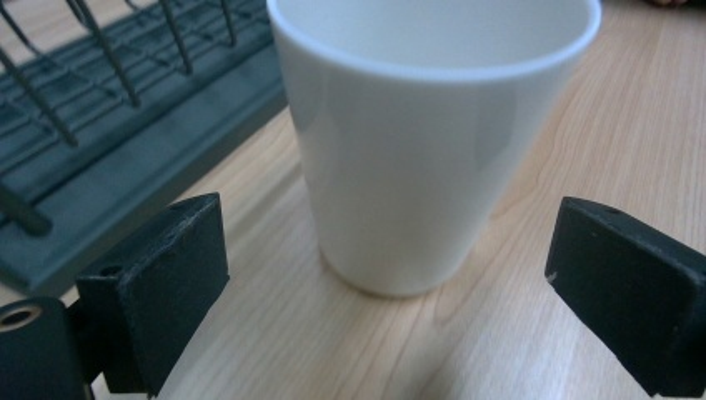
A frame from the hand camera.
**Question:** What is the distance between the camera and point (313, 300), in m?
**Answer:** The depth of point (313, 300) is 0.144 metres.

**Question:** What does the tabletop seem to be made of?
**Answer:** It seems to be made of wood or a wood-look laminate.

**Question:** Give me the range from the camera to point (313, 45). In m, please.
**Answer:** In this image, the depth of point (313, 45) is roughly 0.067 metres.

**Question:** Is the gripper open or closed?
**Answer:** The gripper is open, with its two jaws spread apart.

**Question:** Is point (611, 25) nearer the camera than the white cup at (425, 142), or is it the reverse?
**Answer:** Between point (611, 25) and the white cup at (425, 142), the one more in the foreground is the white cup at (425, 142).

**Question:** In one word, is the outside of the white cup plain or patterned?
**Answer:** Plain

